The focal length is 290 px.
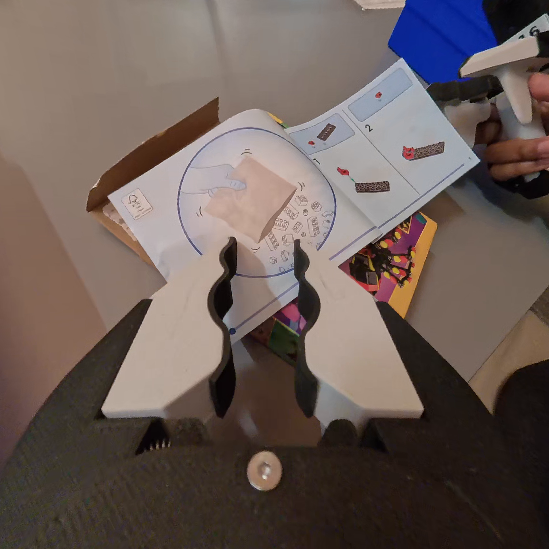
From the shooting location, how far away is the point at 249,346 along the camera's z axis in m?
0.186

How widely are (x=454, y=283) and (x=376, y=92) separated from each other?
0.176m

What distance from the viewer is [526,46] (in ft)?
0.696

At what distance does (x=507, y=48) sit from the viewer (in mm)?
210

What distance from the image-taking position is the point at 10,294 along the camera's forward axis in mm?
161

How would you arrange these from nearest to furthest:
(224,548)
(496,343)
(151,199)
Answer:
(224,548), (151,199), (496,343)

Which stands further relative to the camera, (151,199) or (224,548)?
(151,199)

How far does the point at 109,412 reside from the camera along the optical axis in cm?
6.3

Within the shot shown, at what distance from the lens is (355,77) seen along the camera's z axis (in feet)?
1.240

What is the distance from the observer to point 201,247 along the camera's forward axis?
0.511ft

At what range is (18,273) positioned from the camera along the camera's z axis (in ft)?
0.548

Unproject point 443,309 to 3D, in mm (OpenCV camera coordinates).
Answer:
(139, 29, 245)

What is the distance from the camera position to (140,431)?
2.33 inches

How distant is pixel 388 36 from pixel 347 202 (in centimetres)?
46.2

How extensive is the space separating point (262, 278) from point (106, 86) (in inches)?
9.27

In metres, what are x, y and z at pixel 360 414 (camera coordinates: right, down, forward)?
(0.018, 0.030, 0.064)

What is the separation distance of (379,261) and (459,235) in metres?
0.159

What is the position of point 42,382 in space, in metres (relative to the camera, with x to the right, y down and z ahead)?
(-0.118, 0.055, 0.148)

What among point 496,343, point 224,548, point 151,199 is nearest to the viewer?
point 224,548

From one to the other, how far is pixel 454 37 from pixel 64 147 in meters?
0.464

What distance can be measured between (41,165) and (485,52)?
1.062 ft

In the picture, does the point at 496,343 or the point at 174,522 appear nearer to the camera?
the point at 174,522

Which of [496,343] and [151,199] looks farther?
[496,343]
